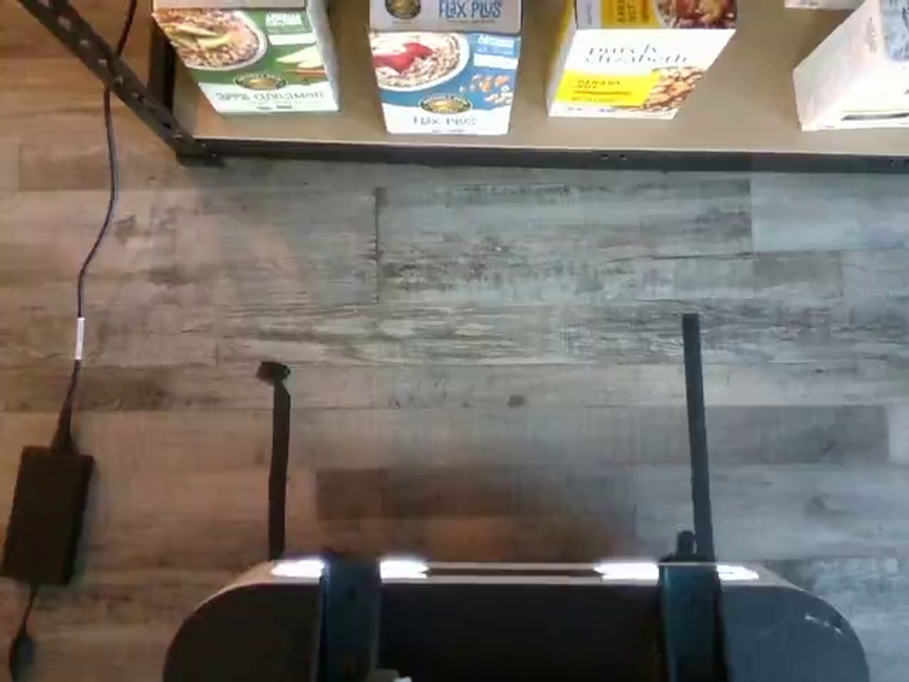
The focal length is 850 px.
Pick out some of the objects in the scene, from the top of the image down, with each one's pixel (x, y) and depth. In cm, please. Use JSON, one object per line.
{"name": "green oatmeal box", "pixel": [246, 57], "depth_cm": 75.7}
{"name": "yellow and white box", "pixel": [612, 58], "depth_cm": 74.7}
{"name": "blue cereal box", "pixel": [441, 66], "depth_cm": 74.4}
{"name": "white box", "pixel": [858, 77], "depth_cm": 78.6}
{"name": "metal shelf", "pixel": [742, 115], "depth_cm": 90.1}
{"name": "black power adapter", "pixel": [44, 527], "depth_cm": 92.3}

